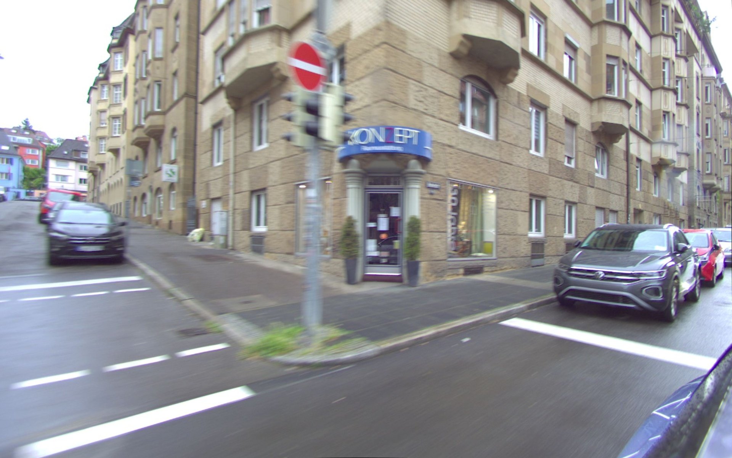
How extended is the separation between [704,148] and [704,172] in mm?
2162

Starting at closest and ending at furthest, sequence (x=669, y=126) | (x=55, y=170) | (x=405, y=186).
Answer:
(x=405, y=186) → (x=669, y=126) → (x=55, y=170)

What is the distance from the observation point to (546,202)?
44.9 ft

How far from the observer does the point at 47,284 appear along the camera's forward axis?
7.75 m

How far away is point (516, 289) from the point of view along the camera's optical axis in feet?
26.9

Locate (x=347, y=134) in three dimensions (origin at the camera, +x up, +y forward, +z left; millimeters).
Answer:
(1182, 5178, 191)

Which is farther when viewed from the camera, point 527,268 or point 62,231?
point 527,268

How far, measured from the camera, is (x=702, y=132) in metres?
34.4

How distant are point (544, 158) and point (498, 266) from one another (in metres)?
4.63

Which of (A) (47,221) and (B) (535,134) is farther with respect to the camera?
(B) (535,134)

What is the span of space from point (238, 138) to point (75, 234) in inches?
252

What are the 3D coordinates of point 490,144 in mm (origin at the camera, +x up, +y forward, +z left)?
(2256, 11129, -3815)

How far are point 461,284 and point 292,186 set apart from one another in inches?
218

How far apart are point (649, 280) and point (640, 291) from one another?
0.70 ft

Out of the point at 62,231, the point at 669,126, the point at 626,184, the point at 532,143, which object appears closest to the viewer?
the point at 62,231

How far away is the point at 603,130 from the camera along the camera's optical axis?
57.0 ft

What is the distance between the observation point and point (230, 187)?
14.9 m

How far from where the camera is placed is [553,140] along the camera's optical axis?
13.8m

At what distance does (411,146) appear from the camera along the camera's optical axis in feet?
27.0

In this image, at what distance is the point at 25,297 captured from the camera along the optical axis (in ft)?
22.3

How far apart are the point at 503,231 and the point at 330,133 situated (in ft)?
27.3

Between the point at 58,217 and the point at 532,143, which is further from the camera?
the point at 532,143

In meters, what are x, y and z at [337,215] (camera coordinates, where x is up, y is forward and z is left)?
(0.23, 9.56, 0.61)
